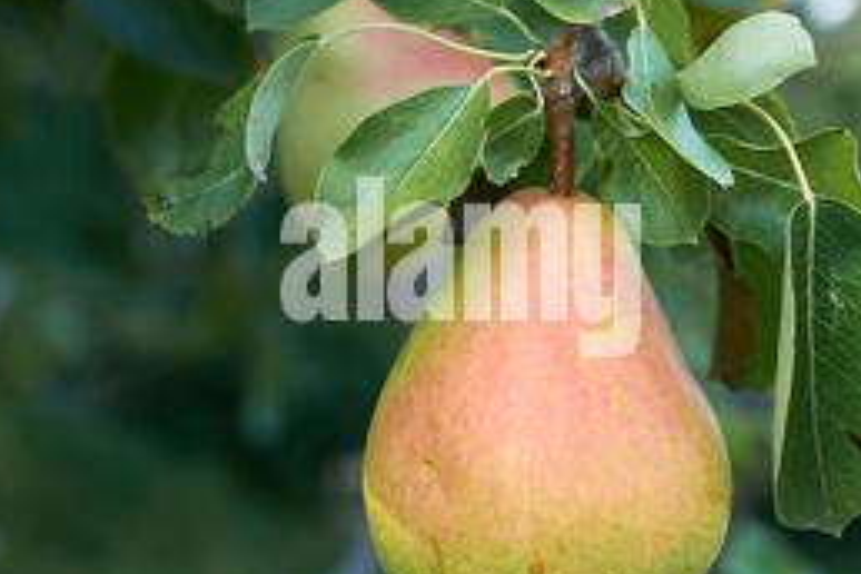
| camera range to the ripe pear at x=545, y=445 | 48 cm |
| true length of the pear stem at x=562, y=111 | 3 cm |
| viewer distance to the green leaf at x=845, y=372 | 48 cm |
| the pear stem at x=562, y=111 depth value | 49 cm |
| real distance the pear stem at x=562, y=111 to the green leaf at x=845, y=372 | 8 cm |
